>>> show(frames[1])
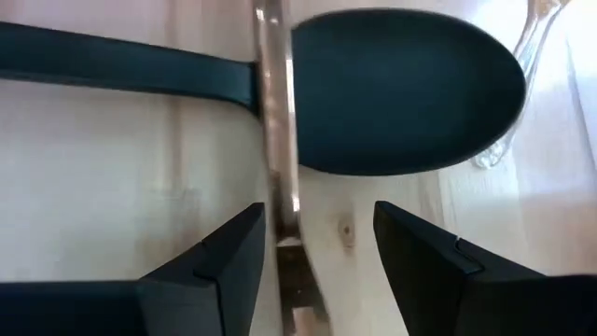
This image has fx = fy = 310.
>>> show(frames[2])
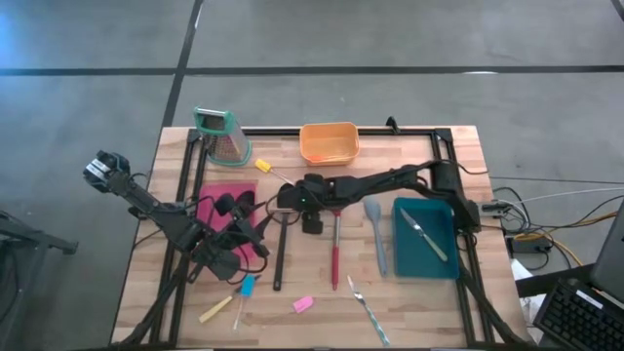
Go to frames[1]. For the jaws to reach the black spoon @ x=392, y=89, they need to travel 2.7 cm to the right, 4.2 cm up and 2.6 cm forward.
